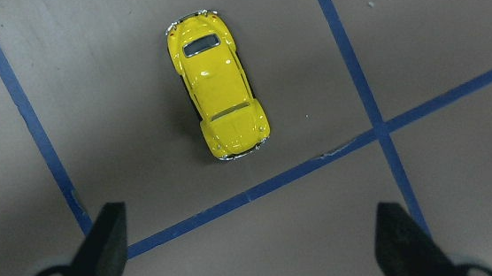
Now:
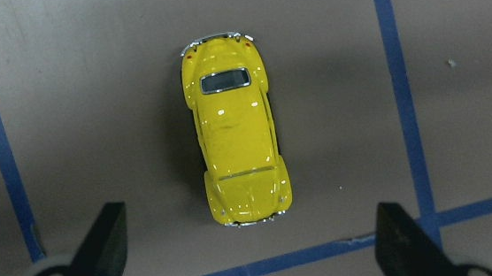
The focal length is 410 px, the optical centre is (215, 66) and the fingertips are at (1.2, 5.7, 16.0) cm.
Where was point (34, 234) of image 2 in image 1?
[75, 197]
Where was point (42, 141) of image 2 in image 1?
[69, 122]
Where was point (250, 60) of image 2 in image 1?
[218, 28]
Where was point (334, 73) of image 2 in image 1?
[285, 29]
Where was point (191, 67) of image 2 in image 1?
[174, 41]
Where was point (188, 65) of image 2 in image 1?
[172, 40]
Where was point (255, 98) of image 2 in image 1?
[227, 56]
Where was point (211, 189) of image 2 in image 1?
[207, 132]
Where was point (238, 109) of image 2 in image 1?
[214, 64]
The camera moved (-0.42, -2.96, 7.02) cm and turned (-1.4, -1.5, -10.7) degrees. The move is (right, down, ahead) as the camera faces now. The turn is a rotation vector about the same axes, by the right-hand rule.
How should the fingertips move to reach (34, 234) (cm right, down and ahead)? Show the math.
Match in image 1: (75, 197)
Lens distortion: small
Corrected for the turn = (75, 197) rotated by (1.4, 1.5, 10.7) degrees = (67, 158)
Disparity in y = 158 - 234 = -76 px
Pixels from centre = 158 - 66 = 92 px
Depth = (focal length * move down - pixels from centre * move ahead) / disparity = (410 * (-2.96) - 92 * 7.02) / (-76) = (-1213.6 - 645.84) / (-76) = -1859.44 / (-76) = 24.5 cm
Right of the camera = (x - centre x) * depth / focal length = (34 - 215) * 24.5 / 410 = -10.8 cm
Down from the camera = (y - centre y) * depth / focal length = (234 - 66) * 24.5 / 410 = 10.0 cm
From the fingertips = (right, down, depth) - fingertips = (-10.8, 10.0, 24.5) - (1.2, 5.7, 16.0) = (-12.0, 4.3, 8.5) cm
Between the fingers? no
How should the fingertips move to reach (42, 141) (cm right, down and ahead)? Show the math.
Match in image 1: (69, 122)
Lens distortion: small
Corrected for the turn = (69, 122) rotated by (1.4, 1.5, 10.7) degrees = (74, 85)
Disparity in y = 85 - 141 = -56 px
Pixels from centre = 85 - 66 = 19 px
Depth = (focal length * move down - pixels from centre * move ahead) / disparity = (410 * (-2.96) - 19 * 7.02) / (-56) = (-1213.6 - 133.38) / (-56) = -1346.98 / (-56) = 24.1 cm
Right of the camera = (x - centre x) * depth / focal length = (42 - 215) * 24.1 / 410 = -10.2 cm
Down from the camera = (y - centre y) * depth / focal length = (141 - 66) * 24.1 / 410 = 4.4 cm
From the fingertips = (right, down, depth) - fingertips = (-10.2, 4.4, 24.1) - (1.2, 5.7, 16.0) = (-11.4, -1.3, 8.1) cm
Between the fingers? no
